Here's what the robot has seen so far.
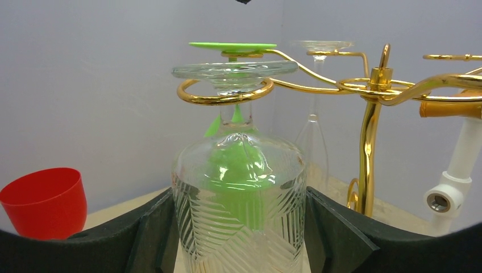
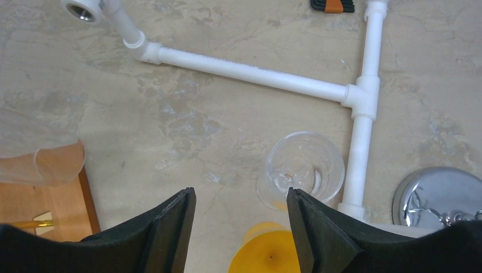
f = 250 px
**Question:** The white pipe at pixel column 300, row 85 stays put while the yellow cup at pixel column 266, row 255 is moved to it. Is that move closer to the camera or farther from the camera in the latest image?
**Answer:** farther

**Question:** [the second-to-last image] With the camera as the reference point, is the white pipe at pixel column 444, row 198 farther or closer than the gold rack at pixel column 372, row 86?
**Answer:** farther

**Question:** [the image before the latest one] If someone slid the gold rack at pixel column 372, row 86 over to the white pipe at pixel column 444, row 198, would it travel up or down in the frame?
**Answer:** down

